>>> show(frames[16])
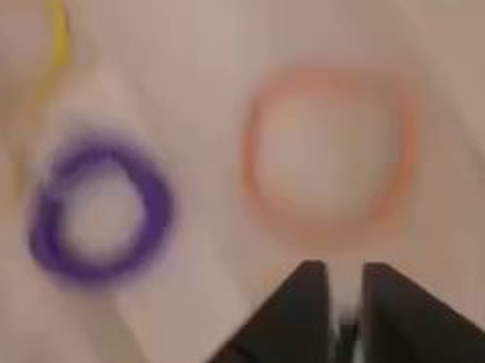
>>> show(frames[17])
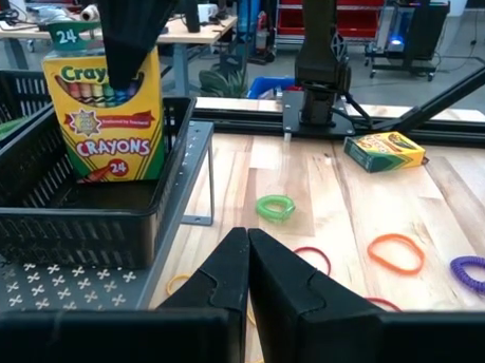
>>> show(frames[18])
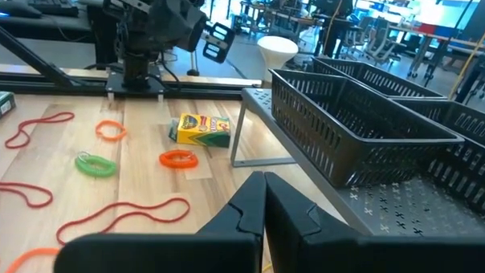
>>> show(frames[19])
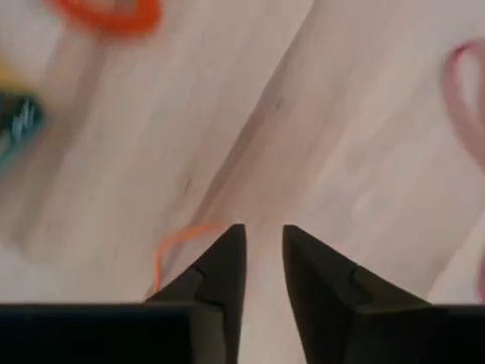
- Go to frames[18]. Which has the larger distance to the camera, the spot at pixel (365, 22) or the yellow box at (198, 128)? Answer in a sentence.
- Of the pair the spot at pixel (365, 22) and the yellow box at (198, 128), the one farther out is the spot at pixel (365, 22).
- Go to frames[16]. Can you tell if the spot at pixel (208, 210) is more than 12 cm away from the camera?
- yes
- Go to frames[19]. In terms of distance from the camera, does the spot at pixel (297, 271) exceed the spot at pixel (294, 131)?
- no
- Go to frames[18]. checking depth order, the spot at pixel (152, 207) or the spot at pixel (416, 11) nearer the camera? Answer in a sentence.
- Weighing the spot at pixel (152, 207) against the spot at pixel (416, 11) for camera distance, the nearer is the spot at pixel (152, 207).
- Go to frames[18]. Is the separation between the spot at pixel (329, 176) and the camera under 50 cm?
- yes
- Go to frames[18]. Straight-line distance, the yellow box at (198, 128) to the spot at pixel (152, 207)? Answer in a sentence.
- Going straight from the yellow box at (198, 128) to the spot at pixel (152, 207) covers 18.7 cm.
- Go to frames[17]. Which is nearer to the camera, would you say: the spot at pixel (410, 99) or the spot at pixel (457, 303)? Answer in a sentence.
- Depth-wise, of the spot at pixel (410, 99) and the spot at pixel (457, 303), the nearer is the spot at pixel (457, 303).
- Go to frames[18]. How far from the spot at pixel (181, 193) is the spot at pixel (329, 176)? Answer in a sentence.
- The spot at pixel (329, 176) and the spot at pixel (181, 193) are 22.4 cm apart.
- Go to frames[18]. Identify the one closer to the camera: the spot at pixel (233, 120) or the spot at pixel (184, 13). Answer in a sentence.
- Between the spot at pixel (233, 120) and the spot at pixel (184, 13), the one more in the foreground is the spot at pixel (184, 13).
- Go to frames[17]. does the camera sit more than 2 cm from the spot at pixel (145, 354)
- yes
